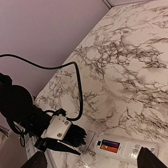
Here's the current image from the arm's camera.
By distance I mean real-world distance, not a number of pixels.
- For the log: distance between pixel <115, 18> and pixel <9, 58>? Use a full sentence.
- A string stretched from pixel <115, 18> to pixel <9, 58> would measure 572 millimeters.
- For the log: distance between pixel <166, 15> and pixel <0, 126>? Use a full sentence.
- A string stretched from pixel <166, 15> to pixel <0, 126> would measure 1013 millimeters.
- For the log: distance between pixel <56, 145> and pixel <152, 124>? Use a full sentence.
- A string stretched from pixel <56, 145> to pixel <152, 124> would measure 196 millimeters.
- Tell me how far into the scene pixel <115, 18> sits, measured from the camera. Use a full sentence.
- The depth of pixel <115, 18> is 654 millimeters.
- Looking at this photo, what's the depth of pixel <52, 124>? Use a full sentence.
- The z-distance from the camera to pixel <52, 124> is 266 millimeters.
